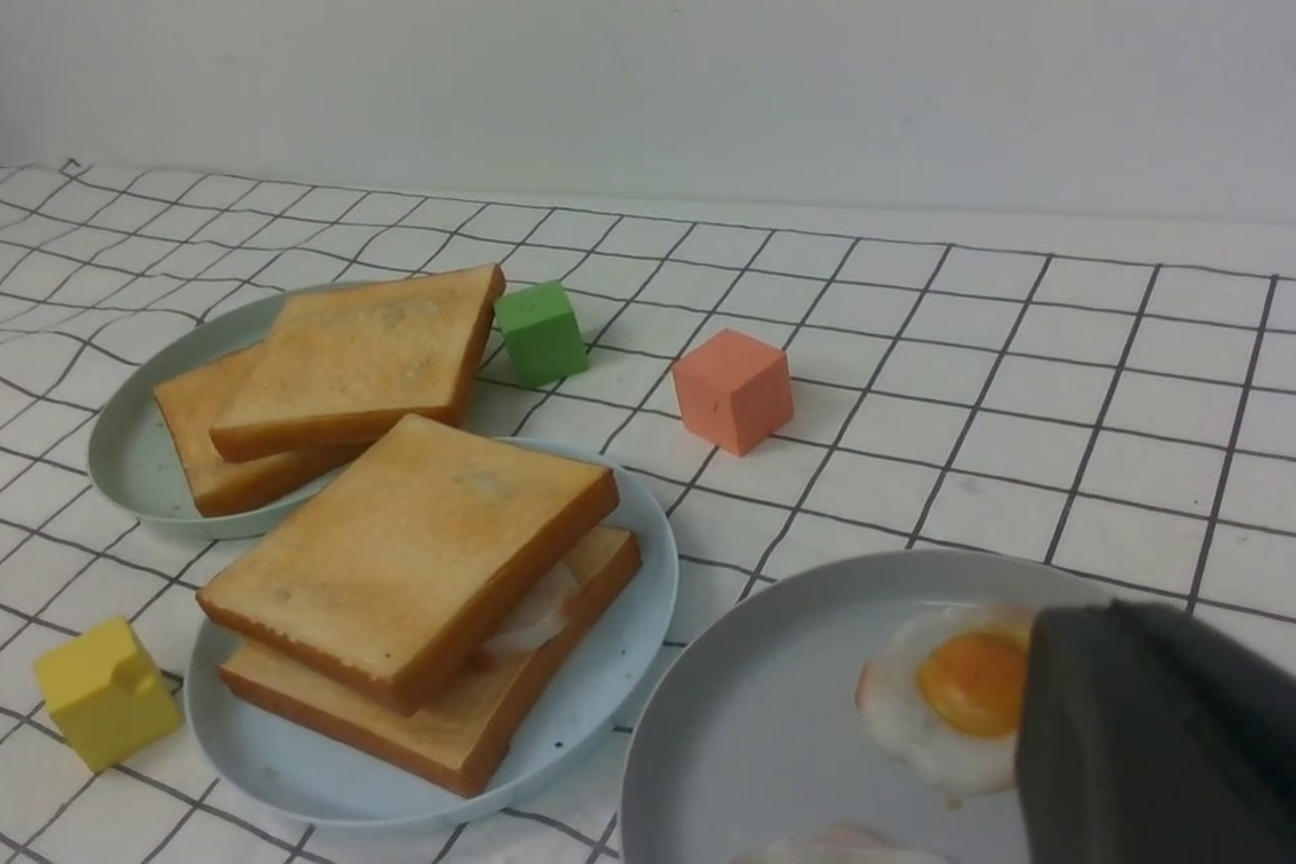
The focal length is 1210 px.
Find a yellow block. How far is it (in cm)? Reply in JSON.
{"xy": [112, 705], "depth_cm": 44.0}
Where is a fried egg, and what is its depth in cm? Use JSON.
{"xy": [942, 679], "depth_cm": 38.7}
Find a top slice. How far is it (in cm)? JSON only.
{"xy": [385, 578], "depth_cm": 43.2}
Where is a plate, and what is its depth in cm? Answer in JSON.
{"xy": [338, 788], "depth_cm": 41.9}
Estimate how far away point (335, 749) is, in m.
0.43
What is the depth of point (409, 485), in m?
0.48
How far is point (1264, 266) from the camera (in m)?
0.54
